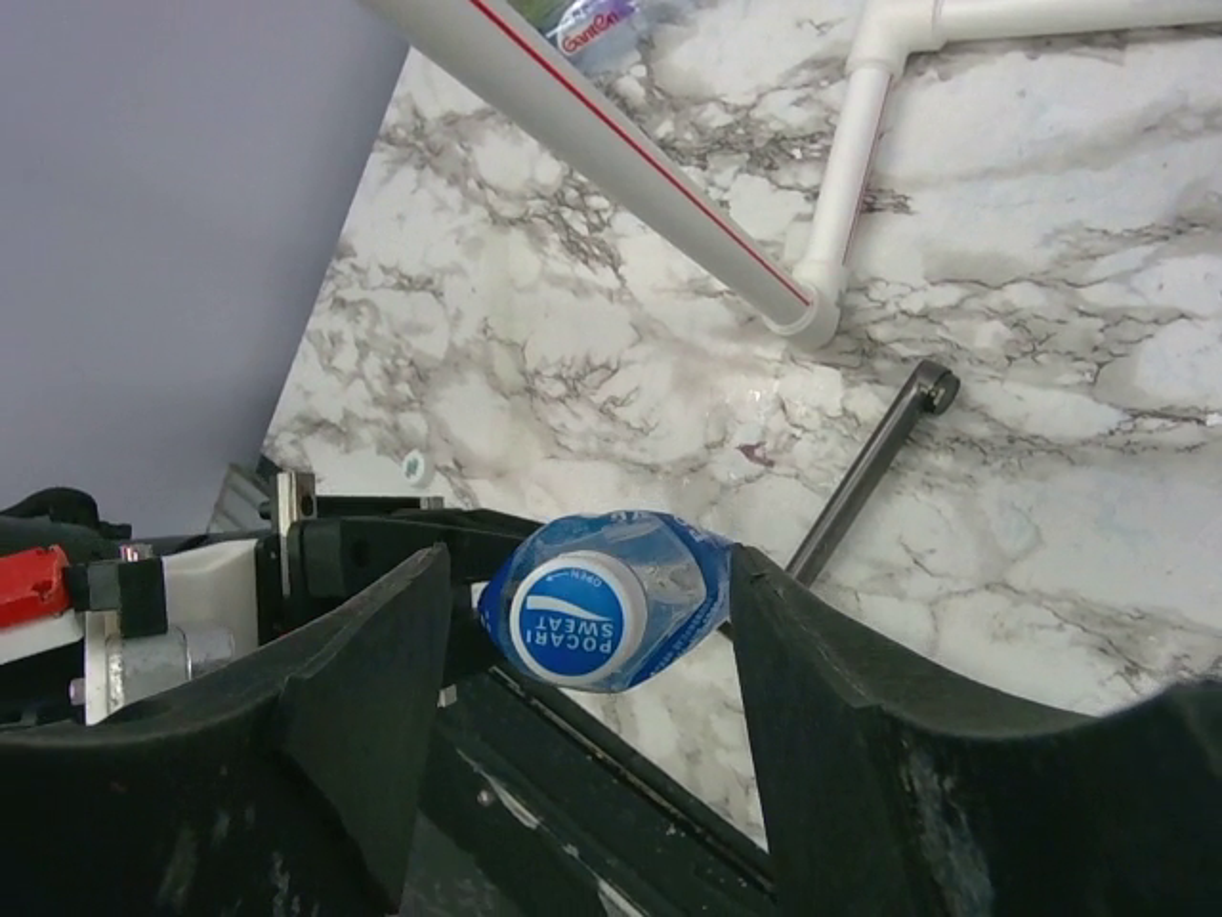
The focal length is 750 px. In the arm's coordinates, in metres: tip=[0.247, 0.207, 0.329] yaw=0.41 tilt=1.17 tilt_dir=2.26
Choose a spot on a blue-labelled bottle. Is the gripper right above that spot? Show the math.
Blue-labelled bottle: pixel (600, 600)
Spot straight below the gripper: (928, 600)
Gap right in the picture ≈ -0.011 m
Gap up in the picture ≈ -0.006 m
Picture right, in the arm's axes = (cos(yaw), sin(yaw)) = (cos(0.41), sin(0.41)) = (0.917, 0.399)
Picture up, in the arm's axes = (-sin(yaw), cos(yaw)) = (-0.399, 0.917)
Move = gap right * picture right + gap up * picture up = -0.011 * (0.917, 0.399) + (-0.006) * (-0.399, 0.917) = (-0.008, -0.010) m
Goal = tip + move = (0.247, 0.207) + (-0.008, -0.010) = (0.239, 0.197) m
Length of the move = sqrt((-0.008)^2 + (-0.010)^2) = 0.013 m
Lined up (within 0.02 m)? 0.013 < 0.02, so yes
